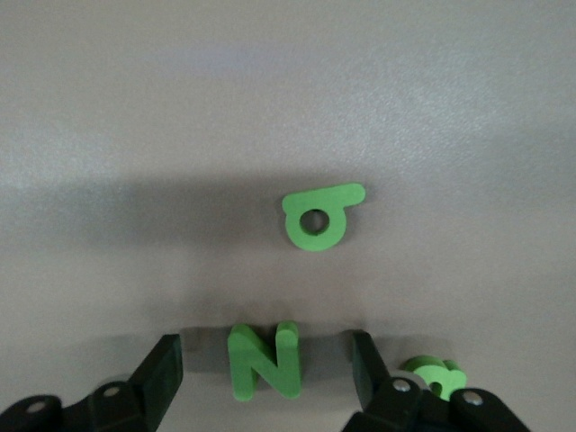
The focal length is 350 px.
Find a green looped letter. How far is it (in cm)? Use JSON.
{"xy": [330, 200], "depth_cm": 13.5}
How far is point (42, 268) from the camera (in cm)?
15.0
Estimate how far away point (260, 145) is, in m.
0.139
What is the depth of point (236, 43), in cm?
13.4
